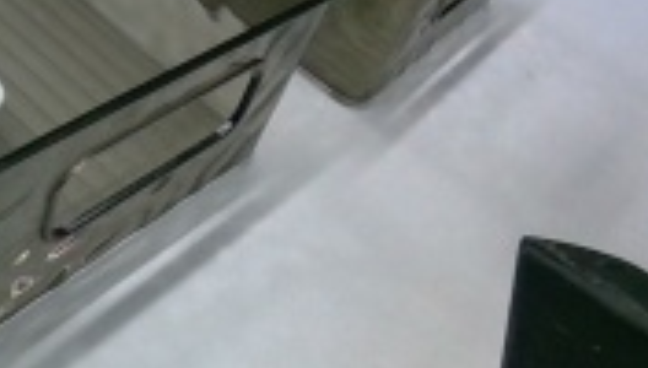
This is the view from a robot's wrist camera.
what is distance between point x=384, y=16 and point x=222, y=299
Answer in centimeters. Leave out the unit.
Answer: 13.1
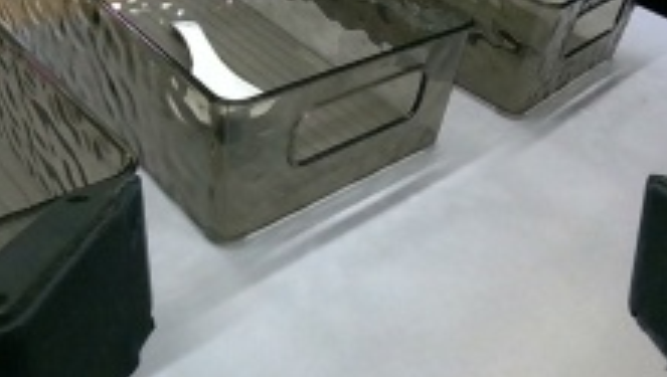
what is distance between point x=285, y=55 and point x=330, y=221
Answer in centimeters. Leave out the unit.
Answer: 15.0
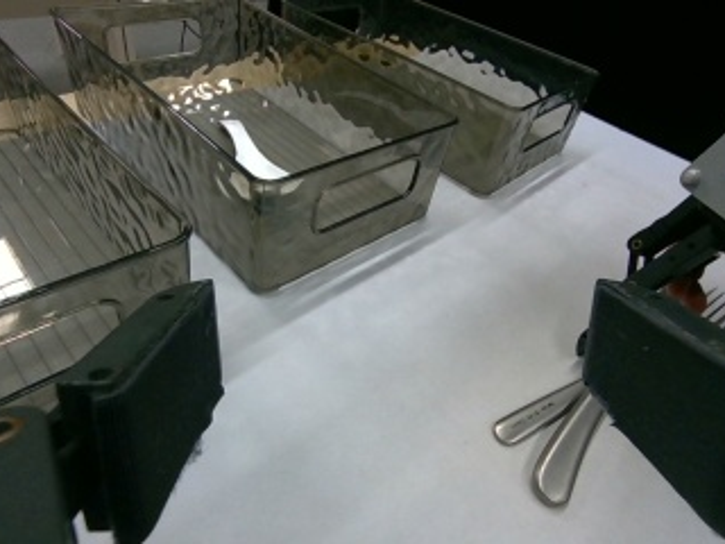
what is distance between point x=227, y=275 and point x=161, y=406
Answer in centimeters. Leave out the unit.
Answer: 22.1
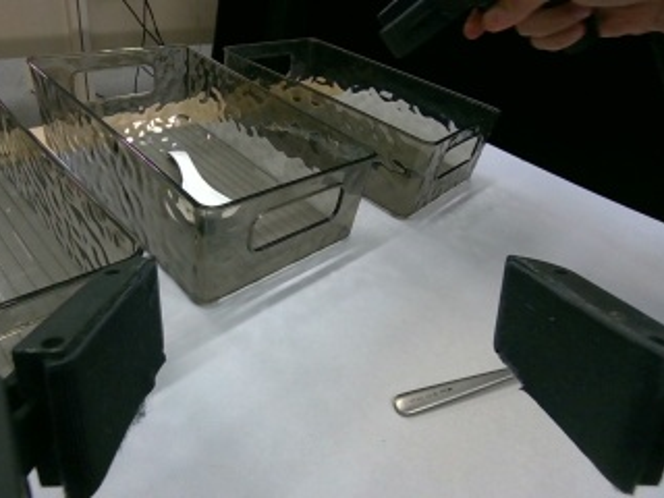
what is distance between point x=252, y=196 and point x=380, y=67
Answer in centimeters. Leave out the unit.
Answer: 35.4
